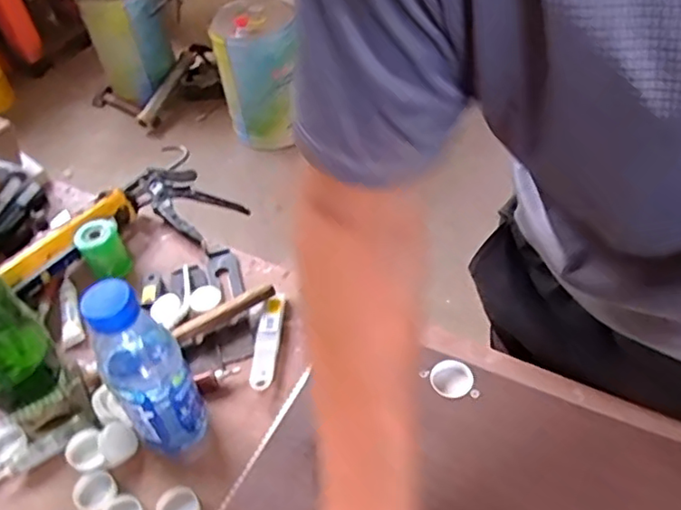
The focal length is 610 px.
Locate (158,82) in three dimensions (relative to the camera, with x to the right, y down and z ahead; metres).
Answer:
(-0.717, -0.682, 2.433)

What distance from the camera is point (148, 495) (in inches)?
22.57

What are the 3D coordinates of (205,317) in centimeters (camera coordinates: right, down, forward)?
(-15.3, 7.1, 69.6)

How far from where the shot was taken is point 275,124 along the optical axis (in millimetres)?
2213

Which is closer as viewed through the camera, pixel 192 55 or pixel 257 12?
pixel 257 12

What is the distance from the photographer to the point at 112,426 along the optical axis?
604 mm

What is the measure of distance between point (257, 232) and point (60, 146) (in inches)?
34.75

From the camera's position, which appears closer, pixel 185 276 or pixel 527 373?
pixel 527 373

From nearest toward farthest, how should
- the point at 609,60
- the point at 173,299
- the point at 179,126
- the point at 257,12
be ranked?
the point at 609,60 < the point at 173,299 < the point at 257,12 < the point at 179,126

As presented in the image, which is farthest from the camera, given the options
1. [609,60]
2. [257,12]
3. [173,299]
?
[257,12]

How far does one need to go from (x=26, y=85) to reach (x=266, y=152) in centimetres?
116.8

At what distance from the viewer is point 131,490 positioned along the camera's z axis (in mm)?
578

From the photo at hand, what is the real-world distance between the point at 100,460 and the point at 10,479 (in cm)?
8.8

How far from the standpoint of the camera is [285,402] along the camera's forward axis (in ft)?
2.066

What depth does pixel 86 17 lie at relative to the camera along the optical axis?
260.6 centimetres

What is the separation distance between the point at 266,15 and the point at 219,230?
2.511 ft

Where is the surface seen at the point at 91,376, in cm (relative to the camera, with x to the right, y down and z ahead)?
(-26.0, 12.7, 64.5)

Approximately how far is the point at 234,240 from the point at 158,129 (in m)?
0.740

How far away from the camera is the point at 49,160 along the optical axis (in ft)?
7.266

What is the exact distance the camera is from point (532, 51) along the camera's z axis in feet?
0.765

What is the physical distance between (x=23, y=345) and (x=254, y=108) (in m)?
1.624

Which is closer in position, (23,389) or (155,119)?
(23,389)

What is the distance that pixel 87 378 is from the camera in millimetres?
642
